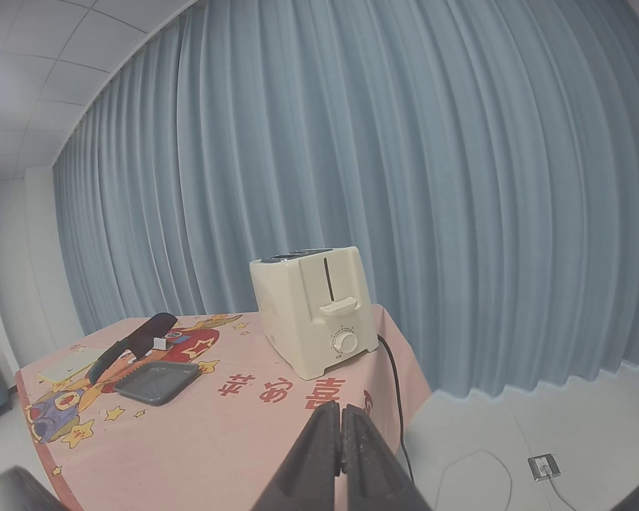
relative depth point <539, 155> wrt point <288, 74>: -13.5 in
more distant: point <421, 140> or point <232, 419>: Point <421, 140>
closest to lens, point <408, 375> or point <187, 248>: Point <408, 375>
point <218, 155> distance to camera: 48.9 in
